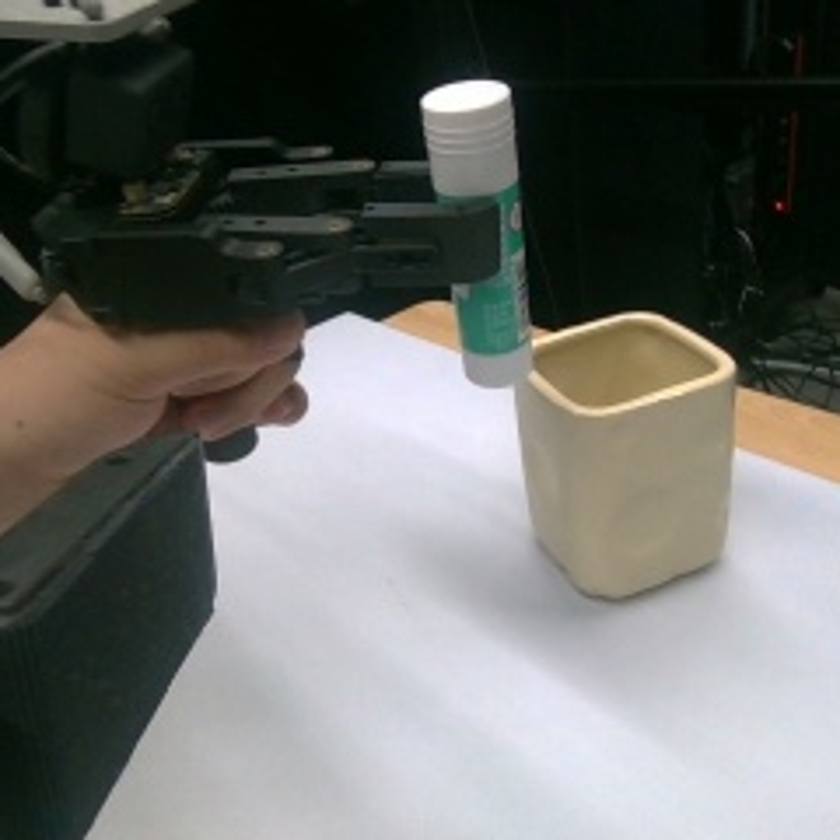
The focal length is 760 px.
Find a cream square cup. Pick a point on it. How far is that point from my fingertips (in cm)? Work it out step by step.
Where the fingertips would meet: pixel (508, 463), depth ≈ 11.2 cm
Cream square cup: pixel (593, 477), depth ≈ 31.6 cm
Forward = object depth − fingertip depth = 31.6 − 11.2 = 20.4 cm
Right of the fingertips ≈ 5.1 cm
Down from the fingertips ≈ 1.8 cm
Total distance = √(forward² + right² + down²) = √(20.4² + 5.1² + 1.8²) = 21.1 cm
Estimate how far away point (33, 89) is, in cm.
19.9
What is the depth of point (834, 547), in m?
0.37
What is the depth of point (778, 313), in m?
2.02
